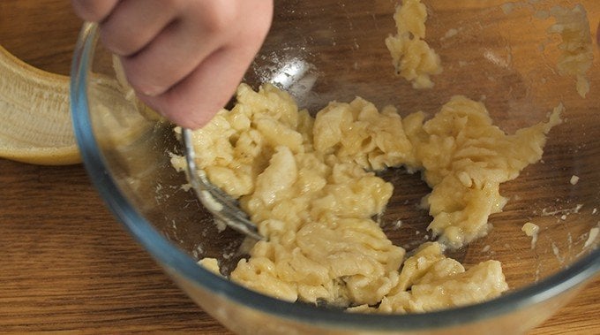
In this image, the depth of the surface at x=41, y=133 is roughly 23.1 inches.
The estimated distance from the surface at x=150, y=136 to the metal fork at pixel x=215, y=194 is 1.8 inches.
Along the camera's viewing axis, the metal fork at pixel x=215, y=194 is 21.3 inches out.
